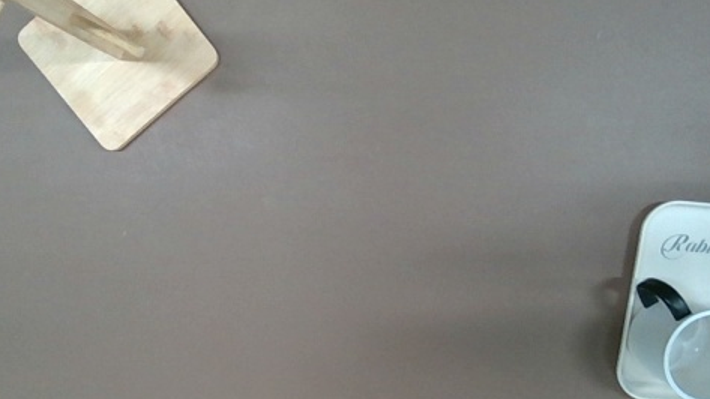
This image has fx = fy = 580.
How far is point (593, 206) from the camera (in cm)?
62.1
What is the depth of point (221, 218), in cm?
64.4
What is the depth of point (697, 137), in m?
0.605
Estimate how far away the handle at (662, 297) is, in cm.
58.0
